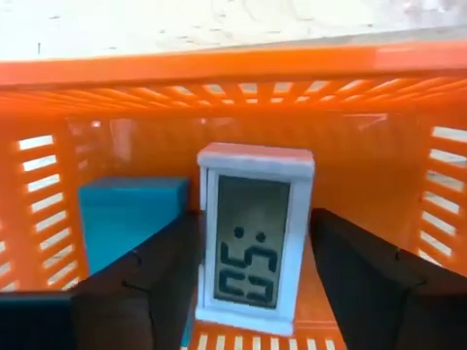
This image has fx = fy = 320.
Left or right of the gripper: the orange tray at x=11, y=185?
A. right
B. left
B

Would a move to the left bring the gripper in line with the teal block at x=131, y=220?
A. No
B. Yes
B

